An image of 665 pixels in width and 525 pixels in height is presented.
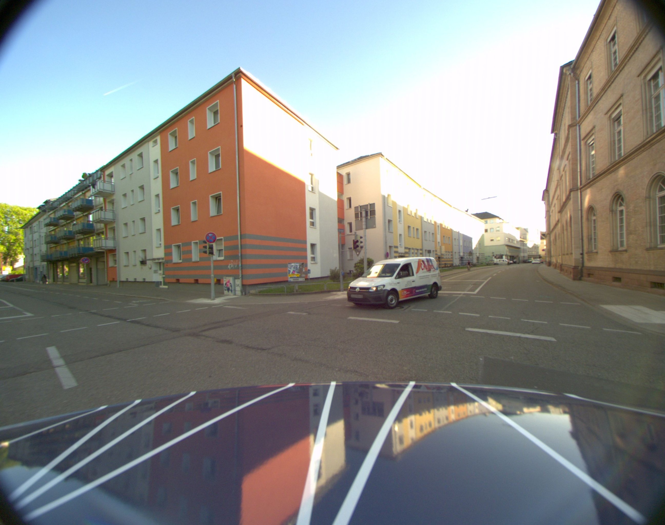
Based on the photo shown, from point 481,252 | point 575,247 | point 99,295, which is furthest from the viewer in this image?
point 481,252

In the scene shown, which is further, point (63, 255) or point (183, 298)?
point (63, 255)

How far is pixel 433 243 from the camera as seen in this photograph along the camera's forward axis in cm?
3675

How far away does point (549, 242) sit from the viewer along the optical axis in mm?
42239

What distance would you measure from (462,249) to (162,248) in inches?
2068

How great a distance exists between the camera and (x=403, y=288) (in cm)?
826

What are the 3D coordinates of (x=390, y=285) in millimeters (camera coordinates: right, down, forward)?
(1925, 693, 7970)

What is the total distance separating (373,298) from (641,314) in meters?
7.70

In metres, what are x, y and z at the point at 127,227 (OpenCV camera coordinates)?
(-19.92, -3.63, 22.50)

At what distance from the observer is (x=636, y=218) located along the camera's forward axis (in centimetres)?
988

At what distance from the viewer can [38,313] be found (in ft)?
34.9

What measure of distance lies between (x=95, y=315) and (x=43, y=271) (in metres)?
57.7

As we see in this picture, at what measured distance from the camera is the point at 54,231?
39113mm

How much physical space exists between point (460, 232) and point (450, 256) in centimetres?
834

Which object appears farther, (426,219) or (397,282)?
(426,219)

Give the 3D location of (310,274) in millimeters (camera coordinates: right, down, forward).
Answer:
(-1703, 715, 16881)

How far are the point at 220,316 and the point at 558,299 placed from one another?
13722 millimetres

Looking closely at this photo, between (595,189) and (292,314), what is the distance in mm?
18030

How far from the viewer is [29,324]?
8117 mm

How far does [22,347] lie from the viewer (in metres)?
5.52

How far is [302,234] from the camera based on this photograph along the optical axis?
55.6ft

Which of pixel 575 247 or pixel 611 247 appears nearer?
pixel 611 247

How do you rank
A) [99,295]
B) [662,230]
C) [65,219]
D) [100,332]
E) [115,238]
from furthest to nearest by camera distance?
[65,219], [115,238], [99,295], [662,230], [100,332]
